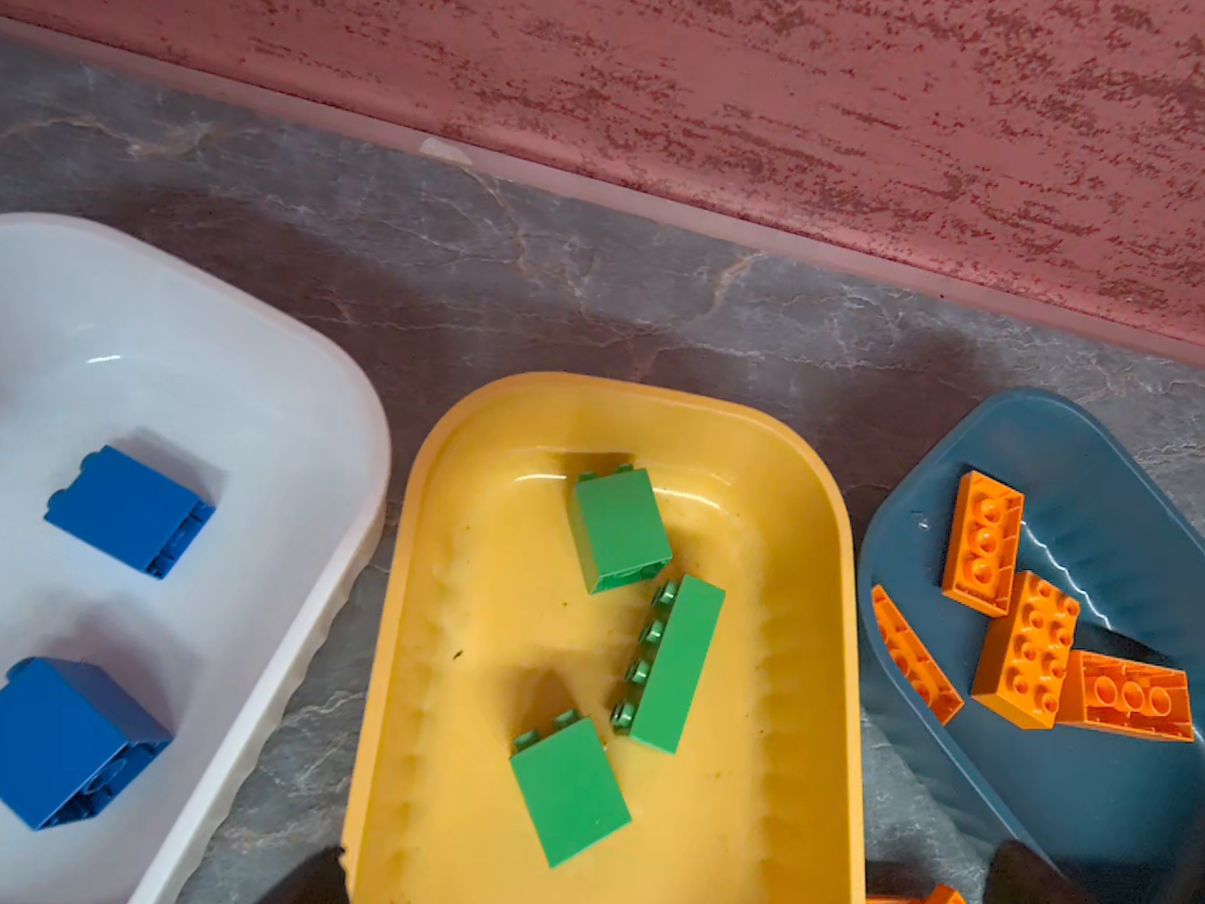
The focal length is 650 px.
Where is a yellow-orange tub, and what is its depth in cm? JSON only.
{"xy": [481, 898], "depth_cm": 24.2}
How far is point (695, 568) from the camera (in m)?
0.298
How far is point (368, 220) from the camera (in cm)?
31.1
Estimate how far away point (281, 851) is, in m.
0.234
